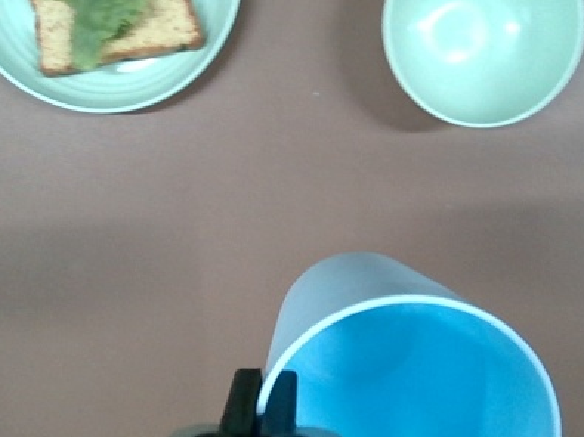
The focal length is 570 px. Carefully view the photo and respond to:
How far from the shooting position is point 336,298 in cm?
14.6

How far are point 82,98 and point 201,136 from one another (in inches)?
3.52

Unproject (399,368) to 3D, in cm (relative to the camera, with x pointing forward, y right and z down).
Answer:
(22.4, 4.2, 5.8)

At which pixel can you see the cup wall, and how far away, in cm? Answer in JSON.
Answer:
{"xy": [414, 400], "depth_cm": 20.7}

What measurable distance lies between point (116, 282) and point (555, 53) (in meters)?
0.37

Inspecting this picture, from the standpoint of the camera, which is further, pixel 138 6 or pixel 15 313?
pixel 15 313

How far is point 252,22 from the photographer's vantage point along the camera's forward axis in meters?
0.42

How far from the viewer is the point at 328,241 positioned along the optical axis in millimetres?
451

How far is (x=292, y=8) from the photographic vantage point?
1.378 feet

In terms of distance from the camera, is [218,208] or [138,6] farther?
[218,208]

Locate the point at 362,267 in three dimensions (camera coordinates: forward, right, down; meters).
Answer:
(0.179, 0.022, 0.015)

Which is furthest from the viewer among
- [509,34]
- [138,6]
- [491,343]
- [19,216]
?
[19,216]

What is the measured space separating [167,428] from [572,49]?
42.0 centimetres

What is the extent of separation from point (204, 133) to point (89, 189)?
98 mm

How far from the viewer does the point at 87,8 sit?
0.38 meters

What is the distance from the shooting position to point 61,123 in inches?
16.93

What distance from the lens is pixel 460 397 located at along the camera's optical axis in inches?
7.42

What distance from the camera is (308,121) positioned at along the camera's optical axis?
43.5 centimetres
